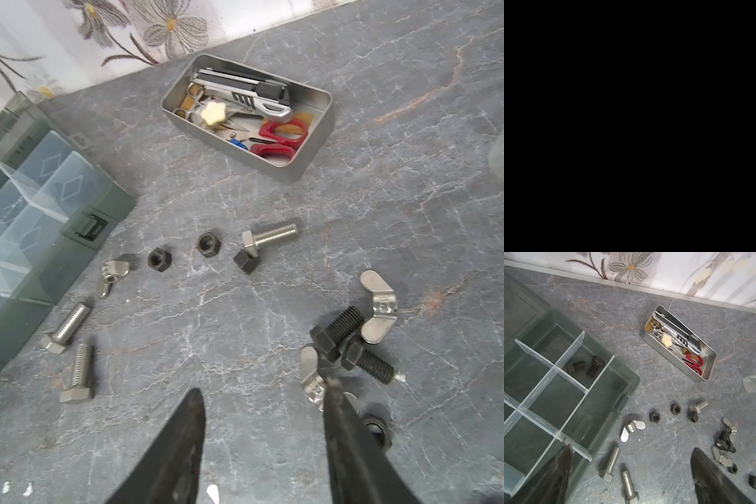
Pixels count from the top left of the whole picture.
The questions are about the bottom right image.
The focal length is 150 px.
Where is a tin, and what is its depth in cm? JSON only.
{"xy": [710, 365], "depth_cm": 38.8}
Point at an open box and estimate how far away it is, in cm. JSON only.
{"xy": [604, 421], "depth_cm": 28.8}
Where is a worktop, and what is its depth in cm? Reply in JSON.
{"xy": [621, 305], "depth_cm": 36.1}
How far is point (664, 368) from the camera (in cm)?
36.4
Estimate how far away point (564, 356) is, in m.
0.241
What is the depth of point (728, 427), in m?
0.384
